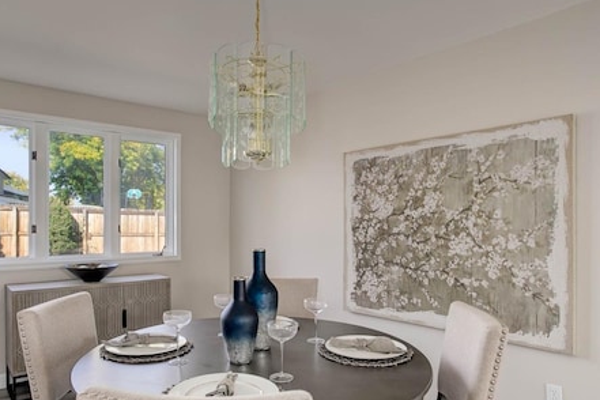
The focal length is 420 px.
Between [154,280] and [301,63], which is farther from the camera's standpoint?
[154,280]

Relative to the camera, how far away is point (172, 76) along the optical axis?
10.6 feet

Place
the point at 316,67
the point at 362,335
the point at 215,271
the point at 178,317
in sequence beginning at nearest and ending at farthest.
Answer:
the point at 178,317 < the point at 362,335 < the point at 316,67 < the point at 215,271

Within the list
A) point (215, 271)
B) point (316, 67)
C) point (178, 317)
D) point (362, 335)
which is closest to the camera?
point (178, 317)

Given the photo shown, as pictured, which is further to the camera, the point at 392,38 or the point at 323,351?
the point at 392,38

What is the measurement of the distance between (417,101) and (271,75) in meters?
1.02

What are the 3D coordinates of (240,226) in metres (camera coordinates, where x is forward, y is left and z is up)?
(4.41, 0.64, -0.29)

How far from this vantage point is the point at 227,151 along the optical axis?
2142mm

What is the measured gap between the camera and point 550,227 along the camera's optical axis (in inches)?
88.2

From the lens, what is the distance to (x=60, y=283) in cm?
322

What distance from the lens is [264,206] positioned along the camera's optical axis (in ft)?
13.5

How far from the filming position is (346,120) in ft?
11.1

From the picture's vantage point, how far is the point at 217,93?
204 centimetres

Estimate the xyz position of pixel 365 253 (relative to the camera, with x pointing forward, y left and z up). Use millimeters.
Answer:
(3121, -480, -407)

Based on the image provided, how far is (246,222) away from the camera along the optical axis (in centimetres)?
432

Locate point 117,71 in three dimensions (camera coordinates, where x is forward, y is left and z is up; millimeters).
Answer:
(3107, 1340, 932)

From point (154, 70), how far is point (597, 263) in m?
2.98

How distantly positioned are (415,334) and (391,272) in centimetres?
44

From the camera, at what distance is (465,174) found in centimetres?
260

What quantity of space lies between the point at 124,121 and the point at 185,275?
1.58 metres

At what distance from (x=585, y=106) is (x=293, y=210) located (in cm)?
224

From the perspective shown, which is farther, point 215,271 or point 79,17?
point 215,271

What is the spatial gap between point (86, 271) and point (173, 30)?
198 centimetres
